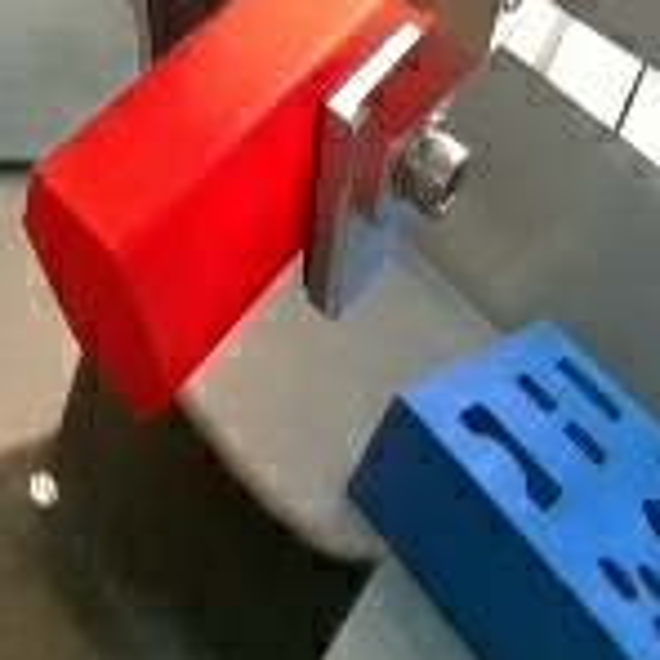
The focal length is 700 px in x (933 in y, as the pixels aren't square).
How far is it from the board at (631, 577) over to the fixture at (55, 644)? Answer in a sentence.
Answer:
The direct distance between the board at (631, 577) and the fixture at (55, 644) works out to 251 millimetres.
How far is the fixture at (55, 644) from where the picture was taken? Answer in a sentence.
Answer:
The fixture at (55, 644) appears at a camera distance of 205 millimetres.
How far back from the lens is pixel (193, 448)? Use a full sentence.
Answer:
The distance from the camera to pixel (193, 448) comes out to 229 millimetres.
How far does the camera sit from pixel (323, 247)? Tell me briefly.
Answer:
Pixel (323, 247) is at a depth of 130 millimetres.
In terms of distance from the camera, does pixel (483, 358) exceed the board at (631, 577)?
Answer:
Yes
Find the distance between pixel (336, 91) and the camera. Tell me briefly.
Answer:
The z-distance from the camera to pixel (336, 91) is 121 millimetres.
